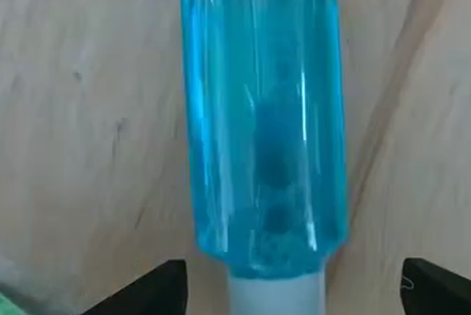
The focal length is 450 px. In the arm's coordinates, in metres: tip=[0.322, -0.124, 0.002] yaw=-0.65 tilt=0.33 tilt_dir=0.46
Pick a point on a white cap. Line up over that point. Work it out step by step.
White cap: pixel (278, 314)
Where the gripper would land: (291, 274)
Gap right in the picture ≈ -0.006 m
Gap up in the picture ≈ -0.006 m
Picture right, in the arm's axes = (cos(yaw), sin(yaw)) = (cos(-0.65), sin(-0.65)) = (0.796, -0.605)
Picture up, in the arm's axes = (-sin(yaw), cos(yaw)) = (0.605, 0.796)
Move = gap right · picture right + gap up · picture up = -0.006 · (0.796, -0.605) + (-0.006) · (0.605, 0.796) = (-0.008, -0.001) m
New position = tip + move = (0.322, -0.124) + (-0.008, -0.001) = (0.314, -0.125) m
Length of the move = √((-0.008)² + (-0.001)²) = 0.008 m
Lined up before the move (within 0.02 m)? 0.008 < 0.02, so yes
